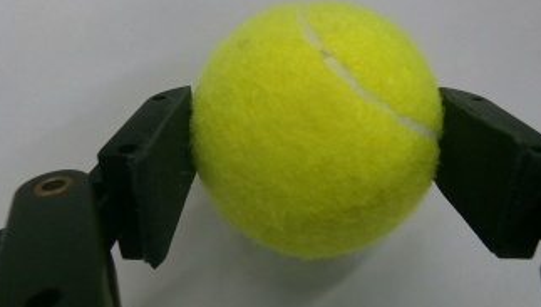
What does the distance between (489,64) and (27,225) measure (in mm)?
177

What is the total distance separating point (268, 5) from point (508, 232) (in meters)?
0.127

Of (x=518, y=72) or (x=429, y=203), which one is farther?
(x=518, y=72)

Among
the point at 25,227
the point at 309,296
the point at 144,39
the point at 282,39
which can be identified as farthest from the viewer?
the point at 144,39

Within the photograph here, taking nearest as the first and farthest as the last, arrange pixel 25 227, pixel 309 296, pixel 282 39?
pixel 25 227 < pixel 282 39 < pixel 309 296

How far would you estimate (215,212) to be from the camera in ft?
0.427

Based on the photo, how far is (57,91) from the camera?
0.140m

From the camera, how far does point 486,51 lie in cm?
16.0

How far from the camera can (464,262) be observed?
13.0cm

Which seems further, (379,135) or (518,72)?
(518,72)

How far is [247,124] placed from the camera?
3.35 inches

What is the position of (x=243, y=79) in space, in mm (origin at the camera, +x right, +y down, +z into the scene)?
(-6, -18, 87)

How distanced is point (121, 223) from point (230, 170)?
0.027 m

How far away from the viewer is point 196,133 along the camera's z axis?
0.098 meters

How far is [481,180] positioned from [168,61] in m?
0.119

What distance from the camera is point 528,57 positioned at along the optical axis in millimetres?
160

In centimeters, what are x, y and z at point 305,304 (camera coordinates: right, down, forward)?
(1.2, 5.0, 12.2)

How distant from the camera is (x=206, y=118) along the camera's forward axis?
0.094 metres

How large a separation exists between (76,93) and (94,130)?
17 millimetres

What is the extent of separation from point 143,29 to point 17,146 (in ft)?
0.210

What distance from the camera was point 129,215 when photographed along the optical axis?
7.9 centimetres

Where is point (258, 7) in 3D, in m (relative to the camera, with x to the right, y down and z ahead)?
(-0.005, -0.064, 0.158)
